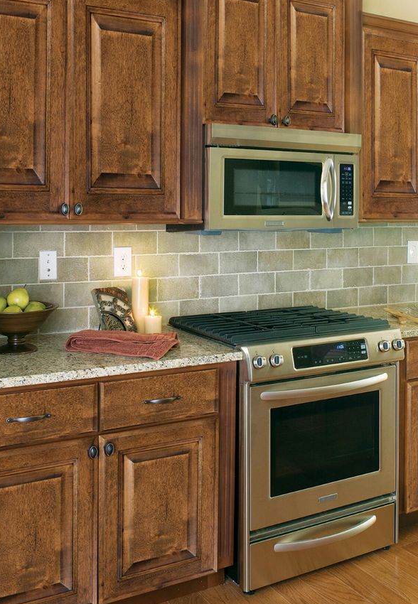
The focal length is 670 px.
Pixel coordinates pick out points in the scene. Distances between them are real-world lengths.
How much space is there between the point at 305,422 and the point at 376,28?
1.84 m

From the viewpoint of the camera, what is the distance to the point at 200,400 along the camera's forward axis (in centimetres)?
241

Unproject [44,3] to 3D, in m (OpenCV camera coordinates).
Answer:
(-0.56, -1.02, 2.30)

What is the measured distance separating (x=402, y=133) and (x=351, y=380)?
129cm

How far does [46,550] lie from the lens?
218 cm

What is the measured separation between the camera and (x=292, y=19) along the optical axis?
9.19ft

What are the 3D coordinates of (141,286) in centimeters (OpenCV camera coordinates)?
(-28, -7, 281)

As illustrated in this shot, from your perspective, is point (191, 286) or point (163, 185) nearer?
point (163, 185)

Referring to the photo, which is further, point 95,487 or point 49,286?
point 49,286

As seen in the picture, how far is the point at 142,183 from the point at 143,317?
1.83 ft

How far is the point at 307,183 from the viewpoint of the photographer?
113 inches

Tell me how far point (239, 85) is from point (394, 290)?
1.59 m

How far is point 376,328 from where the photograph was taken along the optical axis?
275 cm

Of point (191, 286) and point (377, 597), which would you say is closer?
point (377, 597)

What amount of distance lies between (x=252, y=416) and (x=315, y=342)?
38cm

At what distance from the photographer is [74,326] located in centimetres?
282

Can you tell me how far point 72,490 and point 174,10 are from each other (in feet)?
5.88

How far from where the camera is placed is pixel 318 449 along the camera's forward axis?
8.70 ft

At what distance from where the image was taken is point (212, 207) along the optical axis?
2.64 m

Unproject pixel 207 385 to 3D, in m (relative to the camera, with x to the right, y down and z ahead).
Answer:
(-0.01, 0.30, 2.42)

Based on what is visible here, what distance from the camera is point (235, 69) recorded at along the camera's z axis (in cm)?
269
